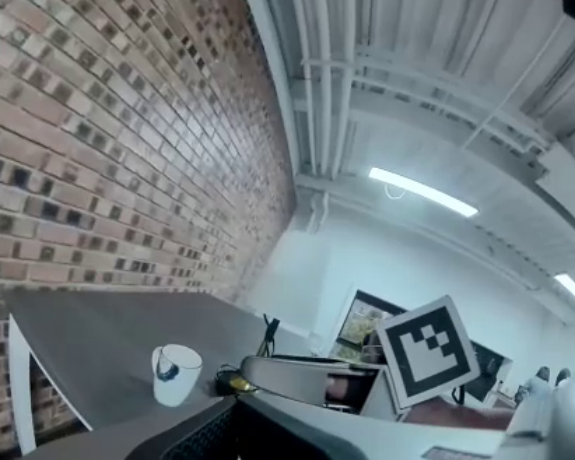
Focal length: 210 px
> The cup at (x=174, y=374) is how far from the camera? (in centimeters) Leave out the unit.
23
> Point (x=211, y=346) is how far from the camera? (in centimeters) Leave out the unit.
55
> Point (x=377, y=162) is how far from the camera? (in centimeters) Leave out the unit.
277
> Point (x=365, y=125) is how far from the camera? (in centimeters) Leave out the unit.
236
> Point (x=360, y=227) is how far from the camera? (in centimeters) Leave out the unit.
346
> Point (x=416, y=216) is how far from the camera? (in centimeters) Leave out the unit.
279
